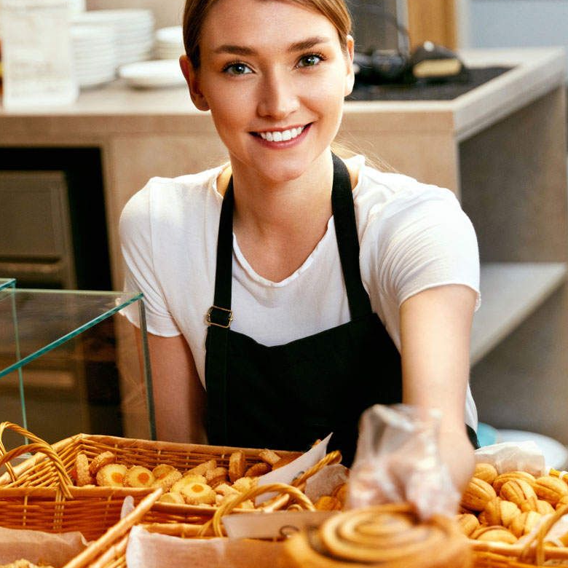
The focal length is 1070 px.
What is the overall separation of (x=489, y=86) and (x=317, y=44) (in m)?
0.97

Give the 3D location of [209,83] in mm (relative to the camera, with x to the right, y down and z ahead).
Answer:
(-90, -242, 1281)

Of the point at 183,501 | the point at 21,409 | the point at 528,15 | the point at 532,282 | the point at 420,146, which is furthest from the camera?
the point at 528,15

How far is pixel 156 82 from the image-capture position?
238 centimetres

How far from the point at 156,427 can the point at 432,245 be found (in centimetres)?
52

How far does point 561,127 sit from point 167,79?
0.92m

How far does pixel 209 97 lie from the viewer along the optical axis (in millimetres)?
1293

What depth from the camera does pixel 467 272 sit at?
3.90ft

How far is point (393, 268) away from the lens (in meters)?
1.25

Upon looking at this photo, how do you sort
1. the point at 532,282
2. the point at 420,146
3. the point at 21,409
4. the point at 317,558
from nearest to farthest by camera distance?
the point at 317,558 < the point at 21,409 < the point at 420,146 < the point at 532,282

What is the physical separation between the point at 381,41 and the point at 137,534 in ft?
8.02

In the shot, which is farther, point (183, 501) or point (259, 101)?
point (259, 101)

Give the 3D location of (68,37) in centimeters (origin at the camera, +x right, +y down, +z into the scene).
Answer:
(-47, -54, 230)

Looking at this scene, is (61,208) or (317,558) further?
(61,208)

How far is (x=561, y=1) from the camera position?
439 cm

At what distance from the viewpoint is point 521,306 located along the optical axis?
2340 mm

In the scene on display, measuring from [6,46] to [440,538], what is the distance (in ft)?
6.38

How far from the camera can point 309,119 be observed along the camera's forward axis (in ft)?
4.15

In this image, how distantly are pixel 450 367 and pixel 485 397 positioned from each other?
1684 mm

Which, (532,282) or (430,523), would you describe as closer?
(430,523)

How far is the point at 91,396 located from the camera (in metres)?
1.32

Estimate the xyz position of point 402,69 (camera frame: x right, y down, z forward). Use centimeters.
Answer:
(24, -43, 215)

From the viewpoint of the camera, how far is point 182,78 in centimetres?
239
